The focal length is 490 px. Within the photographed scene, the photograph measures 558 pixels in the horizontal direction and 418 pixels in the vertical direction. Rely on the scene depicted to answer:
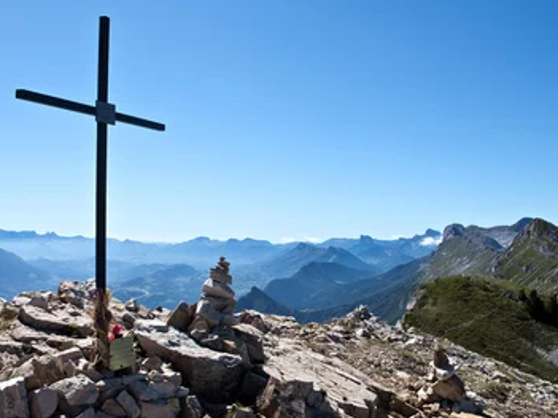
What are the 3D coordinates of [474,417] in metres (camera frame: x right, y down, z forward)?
(6.67, 7.16, 16.01)

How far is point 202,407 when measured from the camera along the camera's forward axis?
498 inches

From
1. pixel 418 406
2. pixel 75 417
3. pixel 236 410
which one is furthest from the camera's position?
pixel 418 406

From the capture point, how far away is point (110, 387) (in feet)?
37.0

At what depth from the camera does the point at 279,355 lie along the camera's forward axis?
1863 centimetres

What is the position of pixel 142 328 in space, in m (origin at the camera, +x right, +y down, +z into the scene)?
(-4.16, 3.70, 14.82)

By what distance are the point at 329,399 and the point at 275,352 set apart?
170 inches

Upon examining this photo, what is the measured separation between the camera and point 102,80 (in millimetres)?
13587

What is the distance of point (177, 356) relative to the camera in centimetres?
1368

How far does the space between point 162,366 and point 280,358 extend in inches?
241

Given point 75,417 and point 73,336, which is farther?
point 73,336

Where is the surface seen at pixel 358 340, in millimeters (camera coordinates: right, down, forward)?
(4524, 7581, 27036)

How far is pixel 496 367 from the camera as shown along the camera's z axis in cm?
3300

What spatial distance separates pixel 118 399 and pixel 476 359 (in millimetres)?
29635

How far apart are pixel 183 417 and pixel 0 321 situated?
6.60 metres

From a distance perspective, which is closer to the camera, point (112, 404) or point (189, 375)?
point (112, 404)

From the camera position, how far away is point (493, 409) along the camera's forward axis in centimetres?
2013

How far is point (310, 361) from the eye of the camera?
745 inches

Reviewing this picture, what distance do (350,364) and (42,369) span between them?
13990 mm

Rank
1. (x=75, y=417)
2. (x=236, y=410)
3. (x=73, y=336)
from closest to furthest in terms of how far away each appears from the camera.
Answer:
(x=75, y=417) → (x=236, y=410) → (x=73, y=336)

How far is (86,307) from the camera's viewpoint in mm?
17522

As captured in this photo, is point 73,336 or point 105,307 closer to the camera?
point 105,307

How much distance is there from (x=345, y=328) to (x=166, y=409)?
2054 cm
